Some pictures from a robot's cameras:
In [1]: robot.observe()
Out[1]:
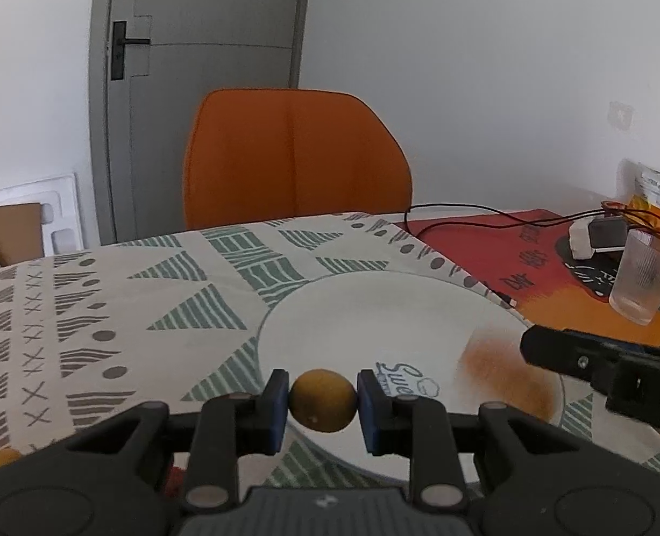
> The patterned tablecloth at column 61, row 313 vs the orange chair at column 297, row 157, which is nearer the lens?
the patterned tablecloth
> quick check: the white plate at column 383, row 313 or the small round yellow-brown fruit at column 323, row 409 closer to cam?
the small round yellow-brown fruit
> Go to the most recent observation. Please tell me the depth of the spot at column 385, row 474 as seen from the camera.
roughly 6.5 in
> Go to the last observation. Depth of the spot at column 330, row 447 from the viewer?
roughly 7.2 in
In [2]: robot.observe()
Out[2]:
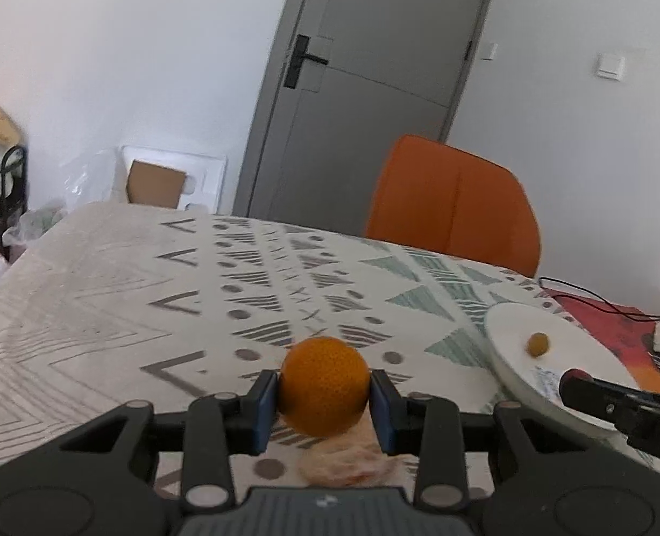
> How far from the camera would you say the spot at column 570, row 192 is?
roughly 42.9 in
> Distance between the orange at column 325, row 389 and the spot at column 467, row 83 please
roughly 74.7 in
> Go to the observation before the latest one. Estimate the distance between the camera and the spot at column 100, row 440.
roughly 2.9 in
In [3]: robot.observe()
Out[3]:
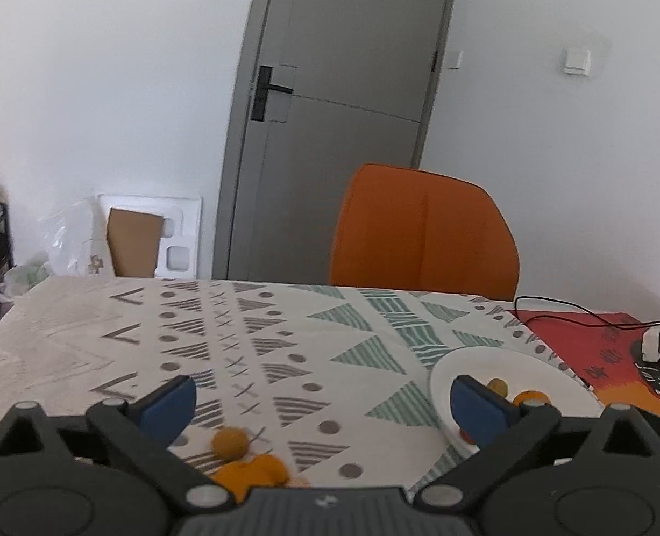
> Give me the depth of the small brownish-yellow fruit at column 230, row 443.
roughly 10.1 in
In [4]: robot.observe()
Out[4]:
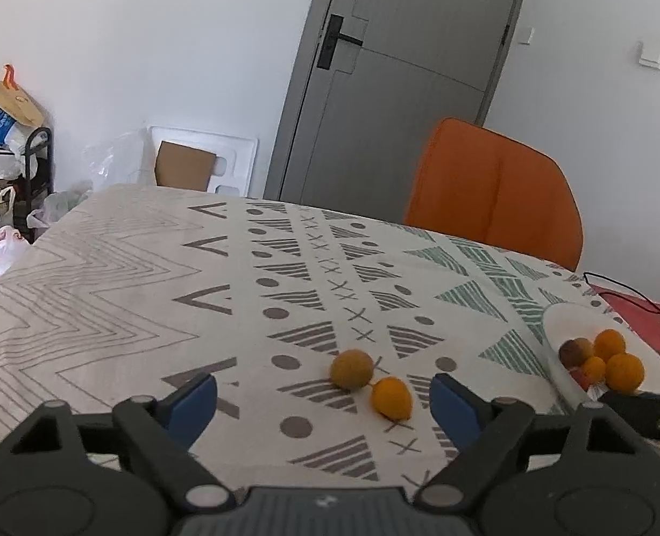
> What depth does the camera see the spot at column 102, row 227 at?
roughly 13.1 in
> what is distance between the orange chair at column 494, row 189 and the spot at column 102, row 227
roughly 30.1 in
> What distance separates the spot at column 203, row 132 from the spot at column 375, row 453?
roughly 61.4 in
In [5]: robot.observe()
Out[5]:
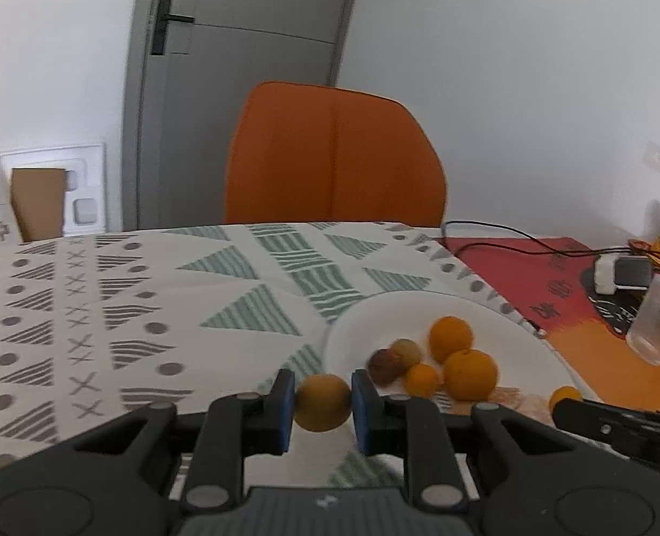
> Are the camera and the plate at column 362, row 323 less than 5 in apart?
no
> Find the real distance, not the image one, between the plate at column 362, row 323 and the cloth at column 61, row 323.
roughly 9.5 in
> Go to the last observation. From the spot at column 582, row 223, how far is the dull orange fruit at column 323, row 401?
roughly 34.6 in
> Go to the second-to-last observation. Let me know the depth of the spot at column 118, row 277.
roughly 10.8 in
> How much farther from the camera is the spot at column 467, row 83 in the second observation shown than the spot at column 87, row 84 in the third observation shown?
15.2 in
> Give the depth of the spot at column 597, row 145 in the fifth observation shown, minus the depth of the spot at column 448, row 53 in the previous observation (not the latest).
-30.8 in
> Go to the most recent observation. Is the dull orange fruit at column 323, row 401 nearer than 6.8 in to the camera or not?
yes
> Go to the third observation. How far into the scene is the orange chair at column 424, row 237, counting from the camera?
roughly 35.0 in
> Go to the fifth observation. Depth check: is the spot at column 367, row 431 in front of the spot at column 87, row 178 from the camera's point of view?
yes
